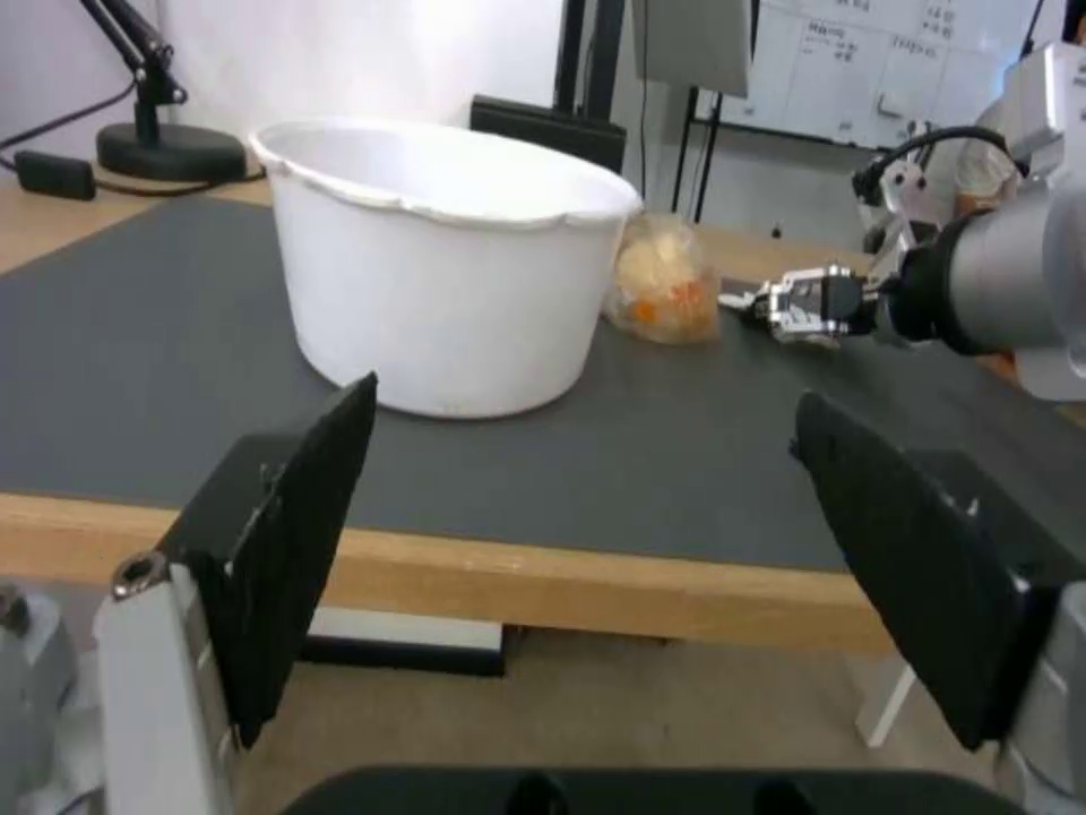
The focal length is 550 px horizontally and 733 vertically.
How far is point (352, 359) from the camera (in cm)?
28.6
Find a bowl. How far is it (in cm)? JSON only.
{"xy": [454, 271], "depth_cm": 25.5}
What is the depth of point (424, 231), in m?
0.24
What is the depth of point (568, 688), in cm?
117.2
